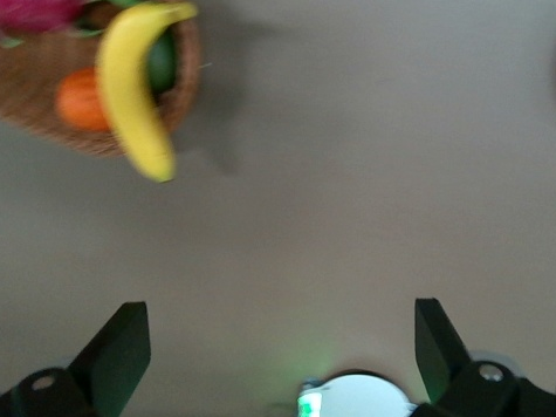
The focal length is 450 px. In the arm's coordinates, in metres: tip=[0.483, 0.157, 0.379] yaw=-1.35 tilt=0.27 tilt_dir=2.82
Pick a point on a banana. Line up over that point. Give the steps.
Banana: pixel (132, 89)
Going straight down, the gripper lands at: (346, 81)
Error right in the picture ~ -0.198 m
Error up in the picture ~ 0.013 m
Picture right, in the arm's axes = (cos(yaw), sin(yaw)) = (cos(-1.35), sin(-1.35)) = (0.219, -0.976)
Picture up, in the arm's axes = (-sin(yaw), cos(yaw)) = (0.976, 0.219)
Move = error right * picture right + error up * picture up = -0.198 * (0.219, -0.976) + 0.013 * (0.976, 0.219) = (-0.031, 0.196) m
Goal = tip + move = (0.483, 0.157) + (-0.031, 0.196) = (0.452, 0.353) m
Distance to move = sqrt((-0.031)**2 + 0.196**2) = 0.198 m
Already lined up (within 0.02 m)? 0.198 >= 0.02, so no
